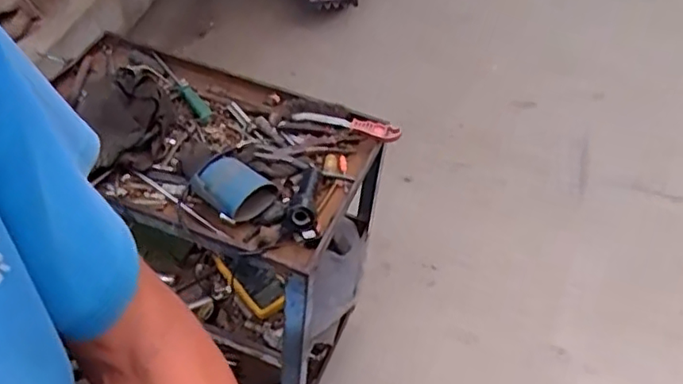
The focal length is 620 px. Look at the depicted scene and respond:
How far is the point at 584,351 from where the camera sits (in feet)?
5.707

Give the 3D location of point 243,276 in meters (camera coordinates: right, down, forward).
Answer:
(-0.202, 0.174, 1.281)

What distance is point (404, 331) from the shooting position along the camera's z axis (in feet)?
5.834

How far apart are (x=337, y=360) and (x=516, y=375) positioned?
1.633 feet

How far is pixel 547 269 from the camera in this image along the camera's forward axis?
1851mm

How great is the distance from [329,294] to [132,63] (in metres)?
0.623

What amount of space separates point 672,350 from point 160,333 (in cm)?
190.4

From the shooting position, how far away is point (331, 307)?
125.7cm

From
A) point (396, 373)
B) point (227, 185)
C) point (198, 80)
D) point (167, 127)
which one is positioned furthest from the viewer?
point (396, 373)

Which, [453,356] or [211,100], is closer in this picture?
[211,100]

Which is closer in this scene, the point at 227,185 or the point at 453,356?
the point at 227,185

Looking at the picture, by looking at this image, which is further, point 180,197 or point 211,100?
point 211,100

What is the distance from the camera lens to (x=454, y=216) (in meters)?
1.932

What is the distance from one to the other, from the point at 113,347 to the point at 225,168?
67.5cm

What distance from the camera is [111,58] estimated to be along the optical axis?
1297mm

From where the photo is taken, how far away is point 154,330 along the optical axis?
0.395 metres

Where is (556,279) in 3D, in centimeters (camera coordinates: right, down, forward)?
(63.4, 25.9, 184.0)

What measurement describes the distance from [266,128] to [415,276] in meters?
0.853

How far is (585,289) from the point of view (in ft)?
5.871

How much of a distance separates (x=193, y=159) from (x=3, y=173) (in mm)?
822

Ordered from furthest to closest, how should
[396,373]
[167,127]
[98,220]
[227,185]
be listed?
1. [396,373]
2. [167,127]
3. [227,185]
4. [98,220]

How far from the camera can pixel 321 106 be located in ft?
3.978

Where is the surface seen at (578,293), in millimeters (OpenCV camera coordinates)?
(684, 292, 1800)
